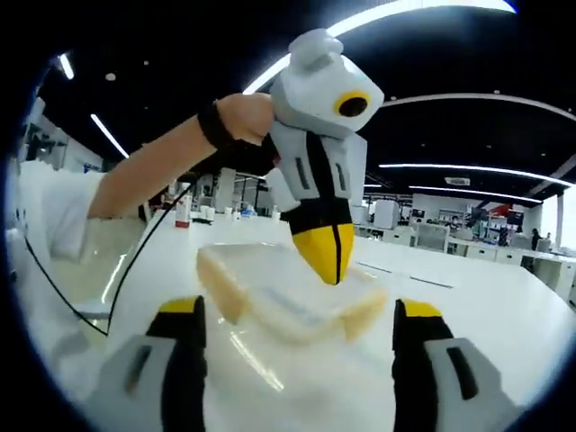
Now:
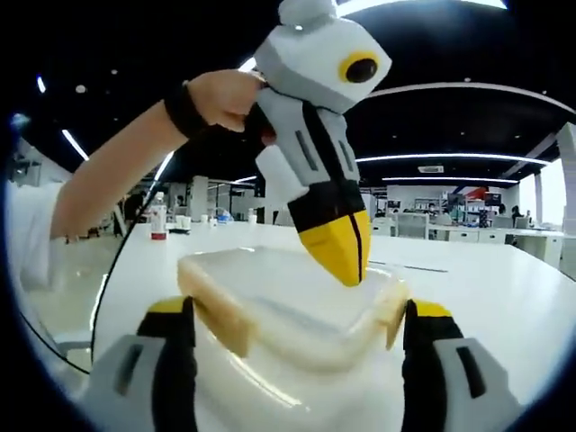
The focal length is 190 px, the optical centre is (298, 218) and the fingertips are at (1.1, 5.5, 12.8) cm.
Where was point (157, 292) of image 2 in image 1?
[176, 275]
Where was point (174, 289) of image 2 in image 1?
[192, 274]
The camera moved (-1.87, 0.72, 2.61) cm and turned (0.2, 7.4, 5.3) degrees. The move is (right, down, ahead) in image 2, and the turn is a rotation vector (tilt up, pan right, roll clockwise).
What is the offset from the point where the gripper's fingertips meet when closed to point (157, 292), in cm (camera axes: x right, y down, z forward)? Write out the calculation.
Match in image 1: (176, 275)
Lens distortion: too large to triangulate
Depth by eye: about 20.5 cm
Right of the camera: about -20.8 cm
Down from the camera: about 10.7 cm
From the fingertips = (right, down, depth) - fingertips = (-20.8, 10.7, 20.5) - (1.1, 5.5, 12.8) = (-21.9, 5.2, 7.7) cm
Between the fingers? no
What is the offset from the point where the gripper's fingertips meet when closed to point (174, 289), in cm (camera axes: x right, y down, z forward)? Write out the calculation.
Match in image 1: (192, 274)
Lens distortion: too large to triangulate
Depth by eye: about 22.9 cm
Right of the camera: about -19.0 cm
Down from the camera: about 10.7 cm
From the fingertips = (right, down, depth) - fingertips = (-19.0, 10.7, 22.9) - (1.1, 5.5, 12.8) = (-20.1, 5.2, 10.1) cm
Between the fingers? no
